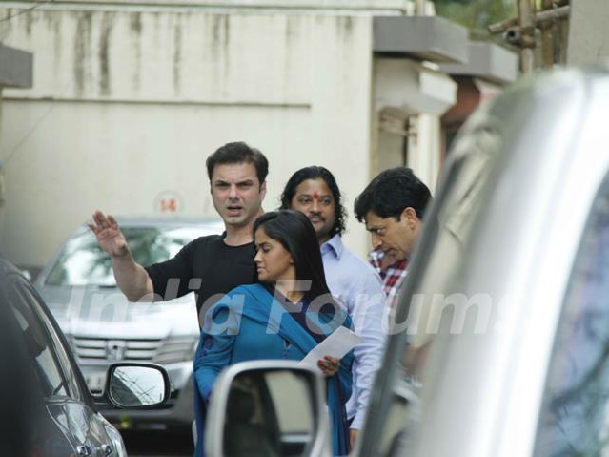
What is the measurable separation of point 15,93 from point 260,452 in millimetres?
32286

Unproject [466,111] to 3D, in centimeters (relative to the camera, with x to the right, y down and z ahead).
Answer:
(292, -211, 5158)

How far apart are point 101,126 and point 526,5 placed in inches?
548

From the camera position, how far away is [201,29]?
117ft

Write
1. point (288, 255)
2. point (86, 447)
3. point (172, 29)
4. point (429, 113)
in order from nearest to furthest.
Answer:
point (86, 447)
point (288, 255)
point (172, 29)
point (429, 113)

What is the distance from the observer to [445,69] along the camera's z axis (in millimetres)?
47639

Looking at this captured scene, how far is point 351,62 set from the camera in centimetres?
3589

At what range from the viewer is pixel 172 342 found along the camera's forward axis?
21044mm

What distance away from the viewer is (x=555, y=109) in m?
3.85

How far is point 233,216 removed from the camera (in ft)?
37.7

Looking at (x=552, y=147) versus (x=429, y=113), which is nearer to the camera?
(x=552, y=147)

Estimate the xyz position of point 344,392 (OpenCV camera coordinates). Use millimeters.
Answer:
(149, 612, 10699)

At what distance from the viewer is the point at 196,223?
78.8 ft

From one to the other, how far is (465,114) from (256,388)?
47.3m

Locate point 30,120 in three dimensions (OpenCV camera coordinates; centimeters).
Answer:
(-351, -138, 3675)

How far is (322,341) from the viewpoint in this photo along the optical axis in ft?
33.6

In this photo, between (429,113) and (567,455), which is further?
(429,113)

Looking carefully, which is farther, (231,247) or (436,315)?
(231,247)

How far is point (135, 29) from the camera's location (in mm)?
35849

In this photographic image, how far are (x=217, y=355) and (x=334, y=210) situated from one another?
238cm

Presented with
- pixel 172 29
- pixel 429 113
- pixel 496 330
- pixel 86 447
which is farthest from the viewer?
pixel 429 113

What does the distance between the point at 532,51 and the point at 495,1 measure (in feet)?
159

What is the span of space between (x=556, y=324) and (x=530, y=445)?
6.8 inches
